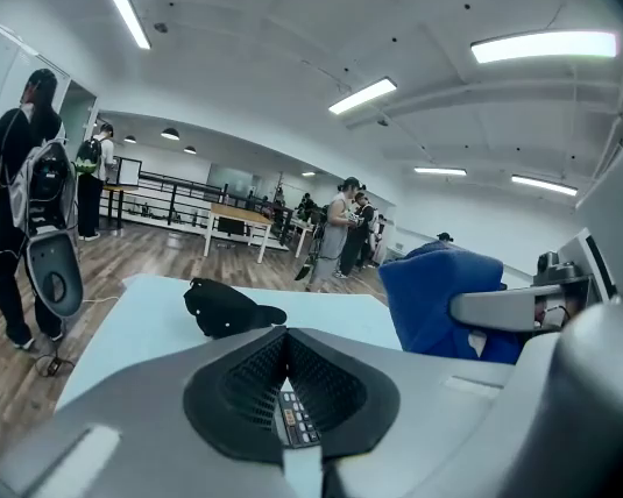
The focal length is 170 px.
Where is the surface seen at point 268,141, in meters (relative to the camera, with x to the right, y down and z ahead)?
(-0.832, -2.201, 3.146)

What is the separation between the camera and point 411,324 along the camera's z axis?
166 mm

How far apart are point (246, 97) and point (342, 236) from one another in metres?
3.275

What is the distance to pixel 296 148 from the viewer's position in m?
3.466

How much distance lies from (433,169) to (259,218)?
13.223 ft

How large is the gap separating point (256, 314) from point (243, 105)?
389.6 centimetres

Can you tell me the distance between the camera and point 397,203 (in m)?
5.581

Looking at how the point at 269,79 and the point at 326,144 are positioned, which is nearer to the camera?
the point at 269,79

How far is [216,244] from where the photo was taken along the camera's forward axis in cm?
296.7

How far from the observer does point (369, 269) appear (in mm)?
5184

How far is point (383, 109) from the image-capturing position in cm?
279.1

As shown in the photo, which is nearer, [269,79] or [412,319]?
[412,319]

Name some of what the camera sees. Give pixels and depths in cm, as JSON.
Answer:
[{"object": "cloth", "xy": [443, 296], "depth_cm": 14.3}]

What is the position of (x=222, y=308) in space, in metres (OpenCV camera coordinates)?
(-0.184, 0.130, 0.334)

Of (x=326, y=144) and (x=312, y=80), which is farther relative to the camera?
(x=326, y=144)

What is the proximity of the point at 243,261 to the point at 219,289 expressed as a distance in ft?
8.299

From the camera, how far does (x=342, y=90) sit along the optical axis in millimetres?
2525

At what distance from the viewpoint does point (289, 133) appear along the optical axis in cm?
328.2
